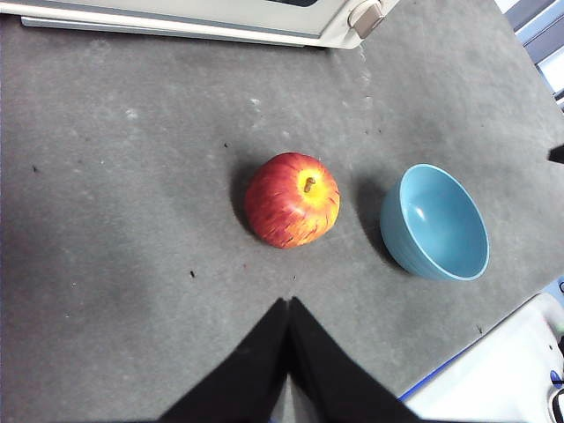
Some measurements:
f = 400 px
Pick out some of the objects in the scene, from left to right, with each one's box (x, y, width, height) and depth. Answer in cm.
1. red apple: [244, 152, 96, 97], 29.6 cm
2. blue bowl: [380, 164, 109, 116], 45.5 cm
3. white appliance: [400, 278, 164, 145], 43.7 cm

